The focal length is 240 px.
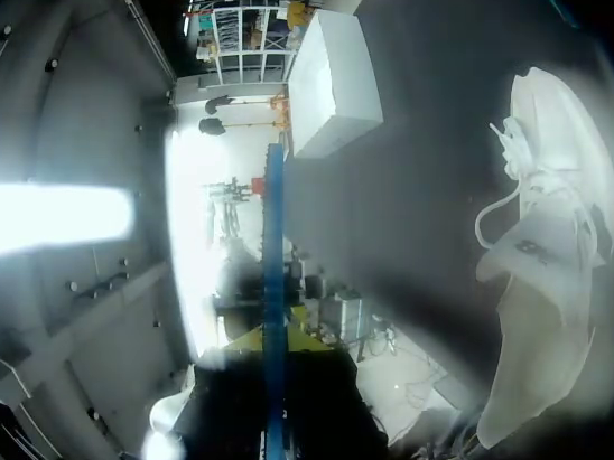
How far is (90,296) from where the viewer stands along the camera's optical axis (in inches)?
78.70

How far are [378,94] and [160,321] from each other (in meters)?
5.10

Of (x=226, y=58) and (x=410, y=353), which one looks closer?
(x=410, y=353)

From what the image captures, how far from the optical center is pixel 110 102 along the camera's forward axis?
2.39 metres

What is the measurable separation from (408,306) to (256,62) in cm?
520.3

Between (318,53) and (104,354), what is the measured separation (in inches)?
147.01

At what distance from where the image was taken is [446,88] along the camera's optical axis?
0.23 metres

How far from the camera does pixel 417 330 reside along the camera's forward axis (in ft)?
1.14

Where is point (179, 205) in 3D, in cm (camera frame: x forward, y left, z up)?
(419.8, 250.2, 51.4)

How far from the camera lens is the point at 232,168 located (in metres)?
4.36

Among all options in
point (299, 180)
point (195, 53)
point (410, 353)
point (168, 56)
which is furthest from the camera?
point (195, 53)

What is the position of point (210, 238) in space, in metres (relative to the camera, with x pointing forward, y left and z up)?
(1.551, 0.672, -0.059)

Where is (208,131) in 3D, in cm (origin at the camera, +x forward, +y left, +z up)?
(412.7, 189.1, 199.0)

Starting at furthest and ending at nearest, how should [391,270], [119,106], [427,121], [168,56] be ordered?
[168,56] > [119,106] > [391,270] > [427,121]

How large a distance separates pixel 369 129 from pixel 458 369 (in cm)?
45.8

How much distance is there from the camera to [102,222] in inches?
100.96

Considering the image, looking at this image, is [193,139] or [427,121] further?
[193,139]

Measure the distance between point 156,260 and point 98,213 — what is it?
74.29 inches

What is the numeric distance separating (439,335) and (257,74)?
5493 mm

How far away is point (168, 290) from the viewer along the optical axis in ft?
13.87

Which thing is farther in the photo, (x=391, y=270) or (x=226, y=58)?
(x=226, y=58)

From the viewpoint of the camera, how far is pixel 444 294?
291mm

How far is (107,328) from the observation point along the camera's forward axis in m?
2.17
